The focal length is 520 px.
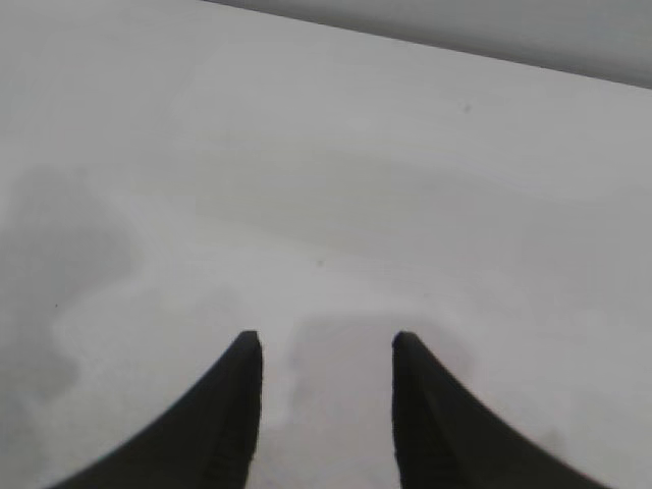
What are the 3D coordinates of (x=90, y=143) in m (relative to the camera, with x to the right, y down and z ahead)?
(-0.141, -0.053, 0.311)

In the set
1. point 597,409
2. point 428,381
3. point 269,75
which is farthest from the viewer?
point 269,75

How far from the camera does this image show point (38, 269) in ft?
0.939

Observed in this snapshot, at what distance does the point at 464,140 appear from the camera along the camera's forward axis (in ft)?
0.935

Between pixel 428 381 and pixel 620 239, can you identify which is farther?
pixel 620 239

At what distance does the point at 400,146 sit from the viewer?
0.288 m

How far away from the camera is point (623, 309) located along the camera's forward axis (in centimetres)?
24.7

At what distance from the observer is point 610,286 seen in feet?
0.823

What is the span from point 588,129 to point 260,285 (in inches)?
7.55

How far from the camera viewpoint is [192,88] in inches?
12.49

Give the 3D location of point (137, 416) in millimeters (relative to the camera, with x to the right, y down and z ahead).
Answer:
(-92, 88, 253)

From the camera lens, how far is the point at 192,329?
0.265m

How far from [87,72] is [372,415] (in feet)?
0.876

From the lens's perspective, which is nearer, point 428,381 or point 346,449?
point 428,381

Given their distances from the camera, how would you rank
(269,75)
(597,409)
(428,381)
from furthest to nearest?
1. (269,75)
2. (597,409)
3. (428,381)

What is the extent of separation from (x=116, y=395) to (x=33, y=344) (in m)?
0.055

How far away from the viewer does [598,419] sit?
0.232 meters

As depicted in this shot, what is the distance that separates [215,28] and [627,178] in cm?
25.4

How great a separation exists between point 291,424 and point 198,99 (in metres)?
0.193

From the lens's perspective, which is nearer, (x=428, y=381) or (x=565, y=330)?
(x=428, y=381)

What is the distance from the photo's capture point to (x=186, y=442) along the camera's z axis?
0.250 feet

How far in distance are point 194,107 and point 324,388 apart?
0.179 metres

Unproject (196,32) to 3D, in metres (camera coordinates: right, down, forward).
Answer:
(-0.084, -0.127, 0.333)
